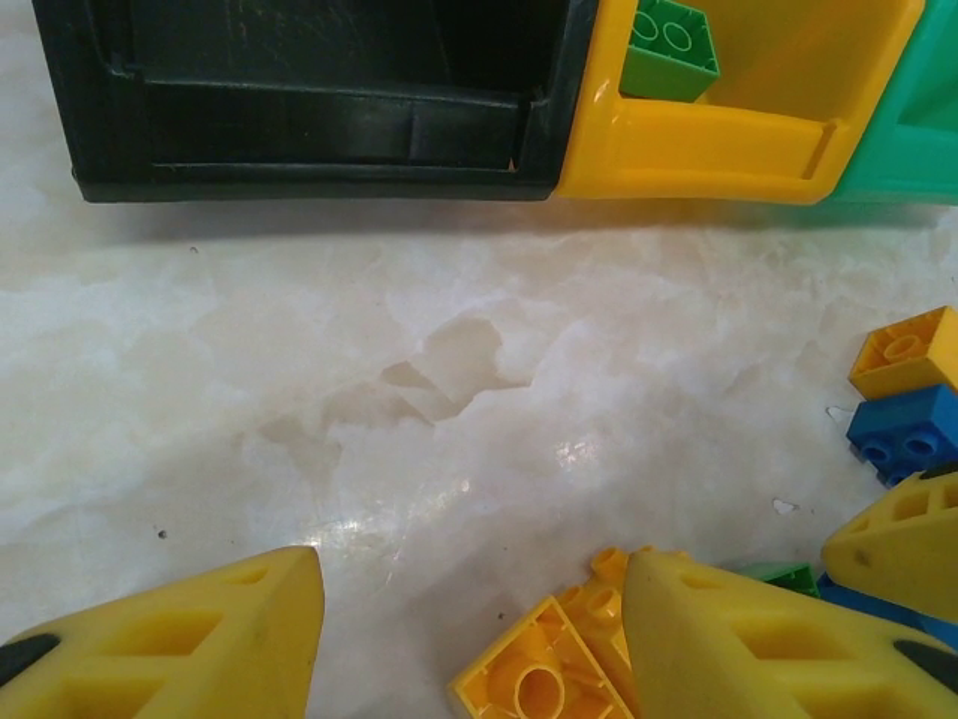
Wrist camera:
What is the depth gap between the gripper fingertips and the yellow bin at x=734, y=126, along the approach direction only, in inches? 5.3 inches
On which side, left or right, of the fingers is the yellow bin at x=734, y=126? right
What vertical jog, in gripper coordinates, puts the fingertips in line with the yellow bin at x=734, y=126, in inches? up by 2.3 inches
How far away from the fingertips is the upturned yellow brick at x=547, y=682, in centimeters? 6.3 centimeters
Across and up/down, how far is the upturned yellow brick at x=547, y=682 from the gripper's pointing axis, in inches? right by 0.7 inches / down by 2.2 inches
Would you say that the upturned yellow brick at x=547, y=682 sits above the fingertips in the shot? no
